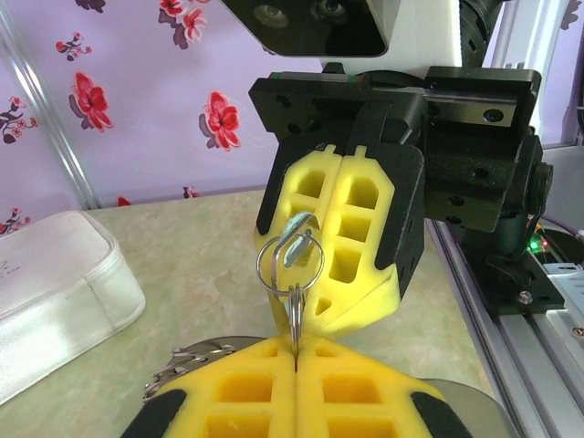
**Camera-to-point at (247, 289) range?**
18 inches.

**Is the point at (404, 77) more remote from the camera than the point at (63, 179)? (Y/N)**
N.

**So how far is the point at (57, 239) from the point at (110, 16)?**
17 inches.

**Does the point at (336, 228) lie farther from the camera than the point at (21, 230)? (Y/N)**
N.

